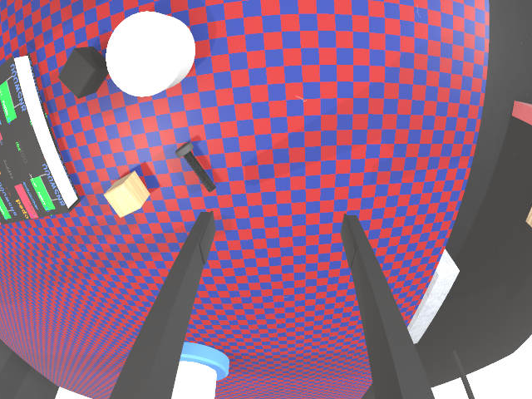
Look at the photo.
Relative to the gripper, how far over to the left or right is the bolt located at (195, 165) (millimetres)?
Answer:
Left by 50 millimetres
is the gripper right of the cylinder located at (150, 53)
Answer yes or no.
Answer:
Yes
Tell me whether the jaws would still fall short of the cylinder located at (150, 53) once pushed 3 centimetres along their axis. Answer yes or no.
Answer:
No
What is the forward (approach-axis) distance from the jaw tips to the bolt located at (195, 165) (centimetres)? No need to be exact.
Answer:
3 centimetres
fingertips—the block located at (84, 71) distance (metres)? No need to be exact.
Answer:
0.14 metres
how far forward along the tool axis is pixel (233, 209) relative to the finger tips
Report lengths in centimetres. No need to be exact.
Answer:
3 centimetres
